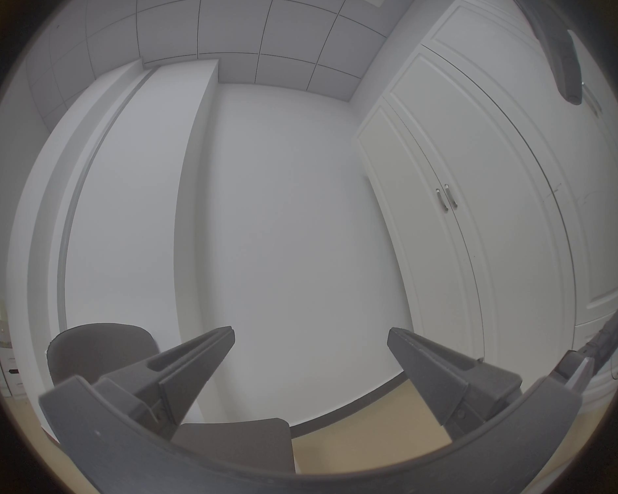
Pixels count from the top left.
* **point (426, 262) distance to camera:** 28.6in
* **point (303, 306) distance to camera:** 34.3in
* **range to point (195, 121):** 27.9in
